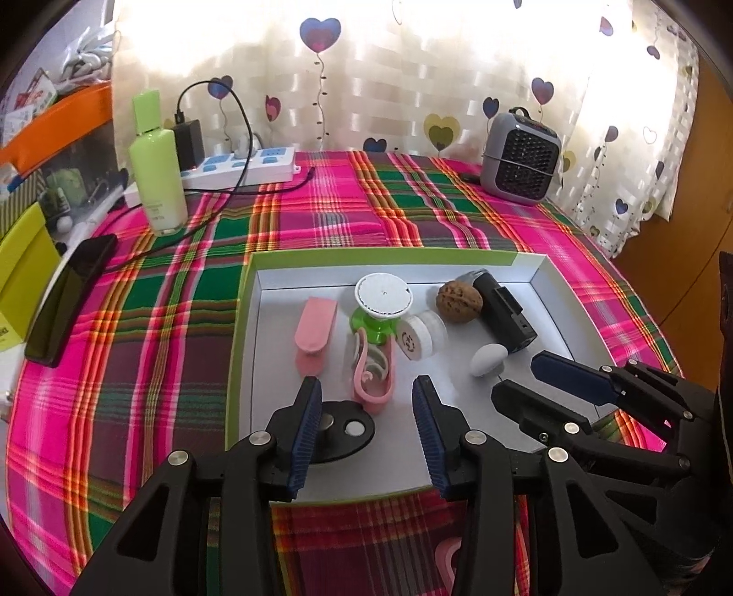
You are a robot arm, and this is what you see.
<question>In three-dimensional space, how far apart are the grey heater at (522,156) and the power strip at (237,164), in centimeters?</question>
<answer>Best guess: 37.8 cm.</answer>
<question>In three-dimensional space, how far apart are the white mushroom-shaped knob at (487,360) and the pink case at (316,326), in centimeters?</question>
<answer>Best guess: 10.0 cm.</answer>
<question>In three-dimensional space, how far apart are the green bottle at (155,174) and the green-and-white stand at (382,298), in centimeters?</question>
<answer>Best guess: 23.7 cm.</answer>
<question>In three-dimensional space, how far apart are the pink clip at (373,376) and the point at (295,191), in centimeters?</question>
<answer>Best guess: 25.0 cm.</answer>
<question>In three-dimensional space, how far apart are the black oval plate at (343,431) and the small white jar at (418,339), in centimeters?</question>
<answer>Best guess: 6.4 cm.</answer>
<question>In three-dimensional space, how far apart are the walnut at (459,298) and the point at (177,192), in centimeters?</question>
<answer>Best guess: 27.4 cm.</answer>
